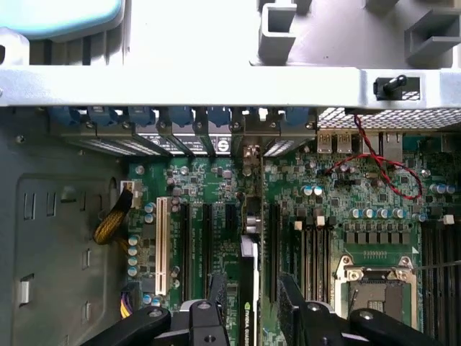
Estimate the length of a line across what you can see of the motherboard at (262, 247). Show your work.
Real size ≈ 28.4 cm
Endpoints: (127, 258), (430, 235)
Apparent size = sqrt((430 - 127)^2 + (258 - 235)^2) = 304 px
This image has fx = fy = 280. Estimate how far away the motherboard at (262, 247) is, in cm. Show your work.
Distance = focal length * real size / apparent size = 280 * 28.4 / 304 = 26.2 cm
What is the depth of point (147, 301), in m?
0.256
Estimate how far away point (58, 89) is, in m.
0.116
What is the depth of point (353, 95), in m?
0.117
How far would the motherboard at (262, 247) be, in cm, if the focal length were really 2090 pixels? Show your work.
Distance = focal length * real size / apparent size = 2090 * 28.4 / 304 = 195.2 cm
